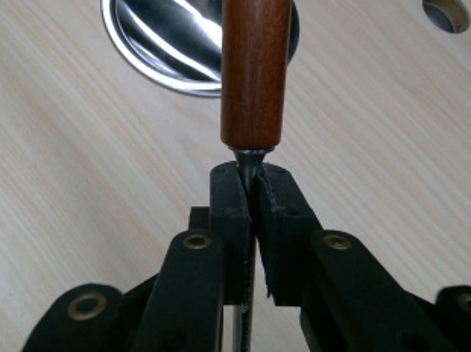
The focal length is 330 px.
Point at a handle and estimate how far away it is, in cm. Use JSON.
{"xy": [257, 6], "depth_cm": 7.8}
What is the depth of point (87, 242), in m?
0.186
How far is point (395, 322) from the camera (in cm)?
5.0
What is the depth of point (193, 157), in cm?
21.3
